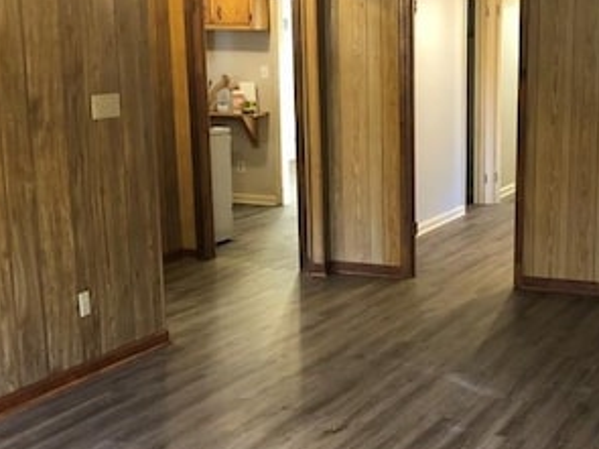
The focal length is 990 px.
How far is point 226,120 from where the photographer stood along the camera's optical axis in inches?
375

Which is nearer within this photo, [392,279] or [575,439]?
[575,439]

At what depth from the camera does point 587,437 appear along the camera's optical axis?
3753 mm

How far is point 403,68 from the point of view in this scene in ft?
20.7

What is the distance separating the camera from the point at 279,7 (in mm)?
9372

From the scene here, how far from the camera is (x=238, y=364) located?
4851 millimetres

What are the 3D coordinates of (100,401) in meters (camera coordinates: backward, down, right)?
(-4.40, 0.76, -0.85)

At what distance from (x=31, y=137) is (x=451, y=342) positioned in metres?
2.26

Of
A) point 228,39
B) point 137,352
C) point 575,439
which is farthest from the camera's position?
point 228,39

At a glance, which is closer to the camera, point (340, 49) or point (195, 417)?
point (195, 417)

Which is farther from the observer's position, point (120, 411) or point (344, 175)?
point (344, 175)

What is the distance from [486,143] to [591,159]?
3738 mm

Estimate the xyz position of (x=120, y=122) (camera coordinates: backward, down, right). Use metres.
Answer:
(-4.79, -0.47, -0.82)

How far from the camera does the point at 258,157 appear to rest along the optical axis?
9.66m

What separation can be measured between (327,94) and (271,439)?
3.19m

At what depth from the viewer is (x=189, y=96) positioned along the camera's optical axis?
709 centimetres

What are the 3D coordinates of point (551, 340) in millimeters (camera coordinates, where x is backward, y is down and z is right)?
(-5072, 606, 1315)

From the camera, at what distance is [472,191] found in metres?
9.52

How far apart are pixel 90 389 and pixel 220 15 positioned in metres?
5.45

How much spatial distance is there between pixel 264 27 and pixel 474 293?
13.4ft

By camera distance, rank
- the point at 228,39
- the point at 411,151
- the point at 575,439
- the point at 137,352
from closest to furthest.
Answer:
the point at 575,439 < the point at 137,352 < the point at 411,151 < the point at 228,39

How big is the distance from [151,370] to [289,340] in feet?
2.58

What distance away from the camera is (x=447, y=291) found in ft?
20.3
